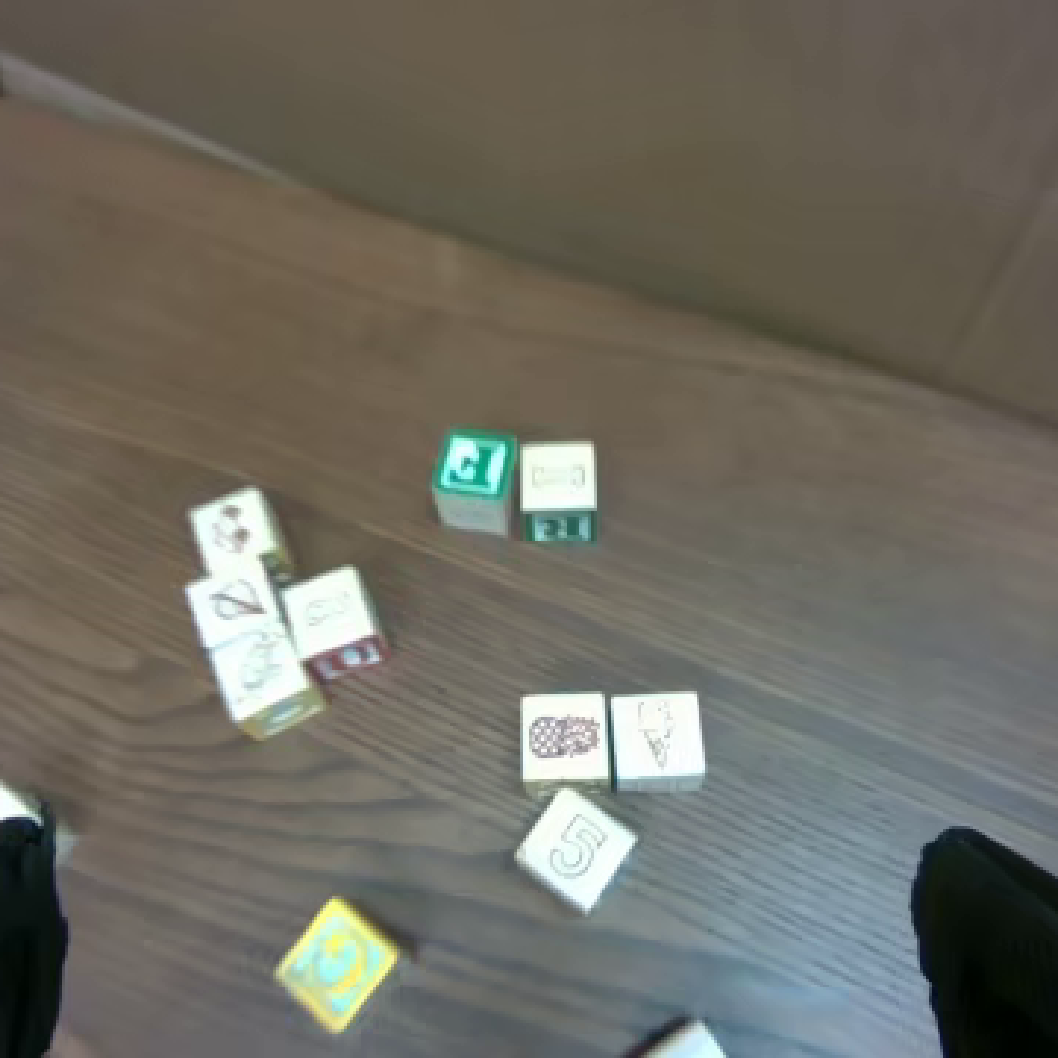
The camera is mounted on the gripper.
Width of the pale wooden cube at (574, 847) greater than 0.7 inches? Yes.
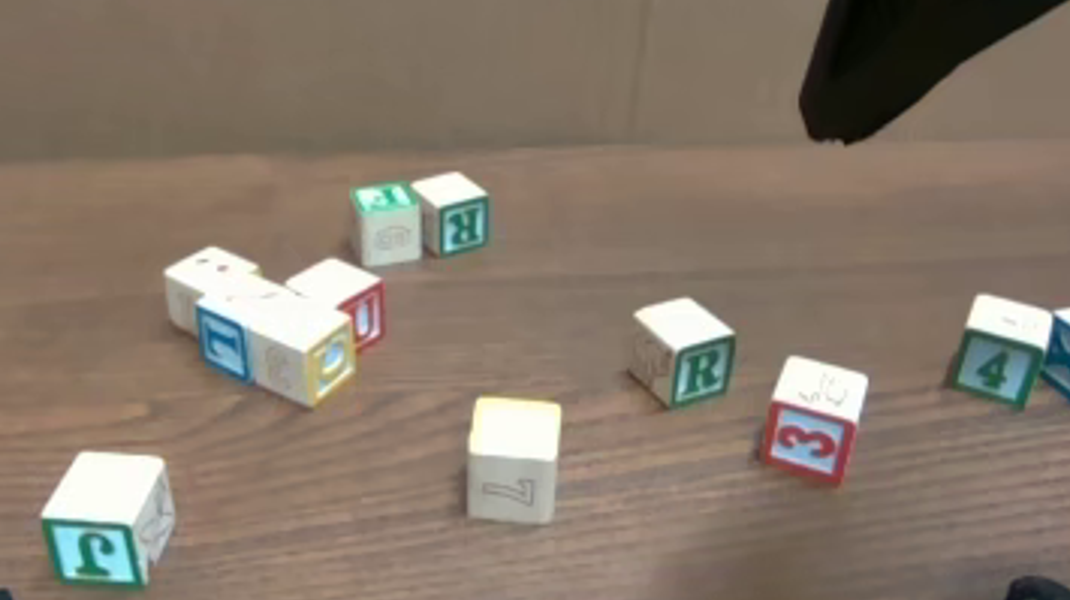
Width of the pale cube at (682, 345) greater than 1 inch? Yes.
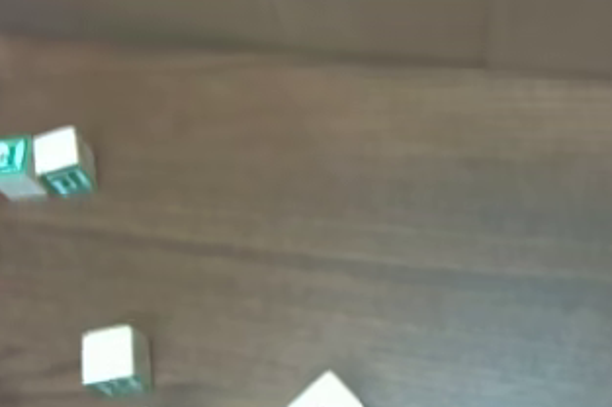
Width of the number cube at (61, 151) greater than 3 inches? No.
